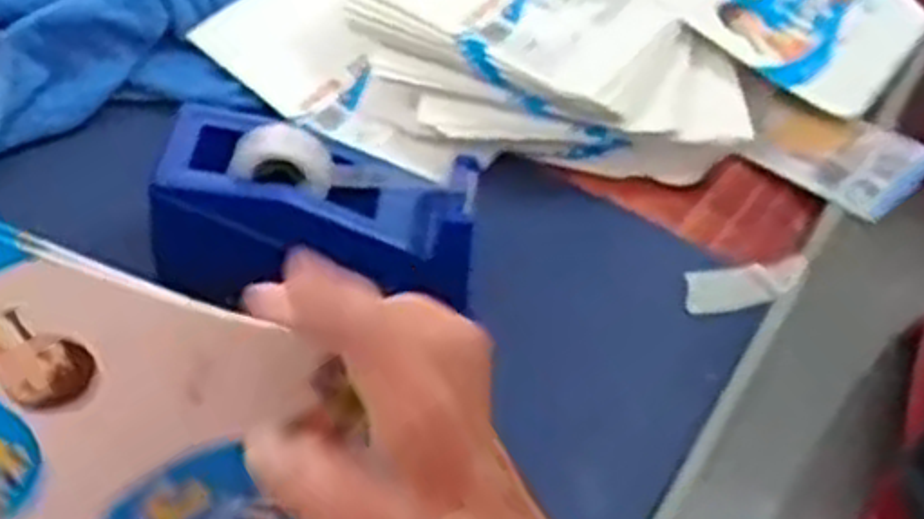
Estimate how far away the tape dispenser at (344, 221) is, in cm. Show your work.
Endpoints: (149, 194), (471, 254)
Actual span ≈ 15.1 cm
Span in the image = √((471 − 149)² + (254 − 194)²) = 328 px
Focal length ≈ 1230 px
Distance = focal length × actual span ÷ span in the image = 1230 × 15.1 ÷ 328 = 56.6 cm
